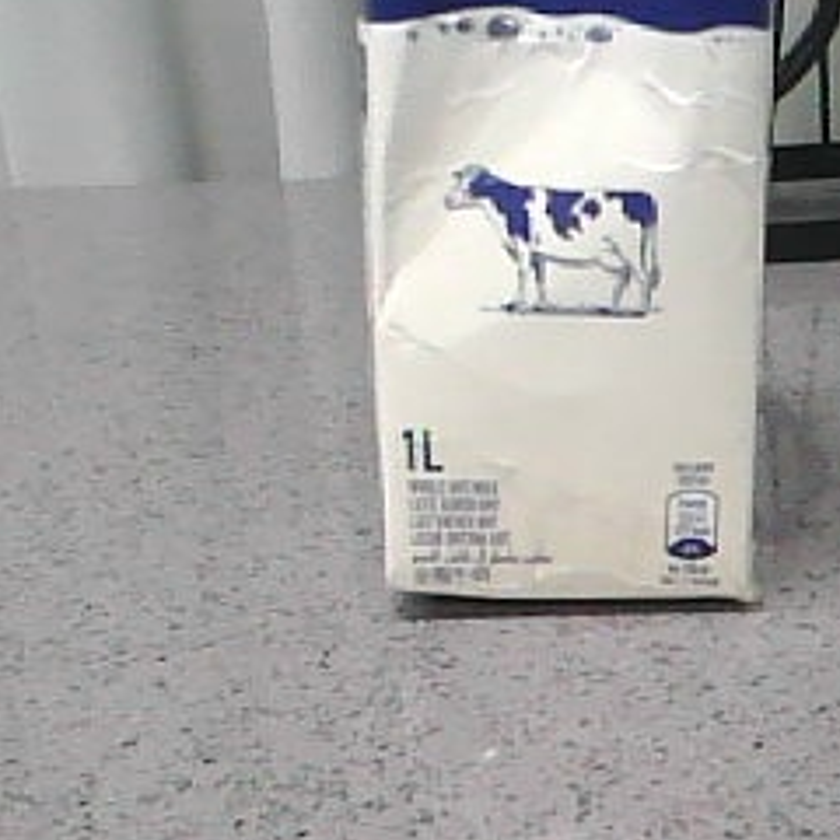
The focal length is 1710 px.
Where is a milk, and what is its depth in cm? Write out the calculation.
Location: (568, 54)
Endpoints: (369, 231), (761, 231)
Apparent size = 761 − 369 = 392 px
Actual size ≈ 7.1 cm
Distance from the camera = focal length × actual size / apparent size = 1710 × 7.1 / 392 = 31.0 cm
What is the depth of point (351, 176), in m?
0.740
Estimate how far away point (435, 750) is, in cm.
29.9
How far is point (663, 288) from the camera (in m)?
0.314
